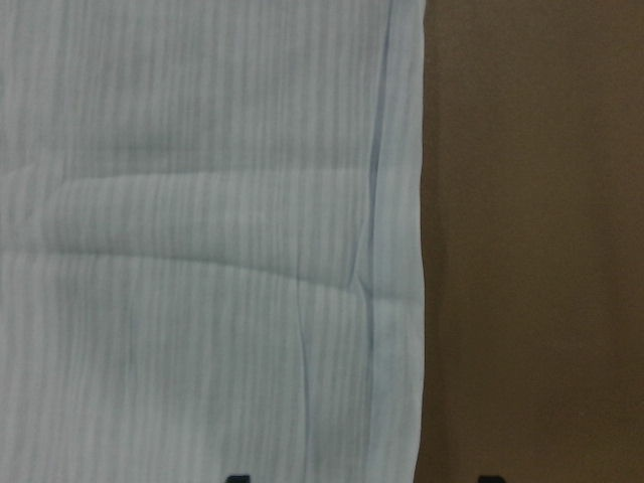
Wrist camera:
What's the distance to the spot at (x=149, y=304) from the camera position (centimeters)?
16.5 cm.
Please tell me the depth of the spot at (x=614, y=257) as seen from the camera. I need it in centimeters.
16.8 cm.
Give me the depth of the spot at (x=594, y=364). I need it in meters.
0.166 m.
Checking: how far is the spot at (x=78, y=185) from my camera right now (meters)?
0.167 m.
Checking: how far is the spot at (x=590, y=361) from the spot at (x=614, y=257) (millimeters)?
39 mm.
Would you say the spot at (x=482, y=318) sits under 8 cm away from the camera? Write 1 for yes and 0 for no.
0
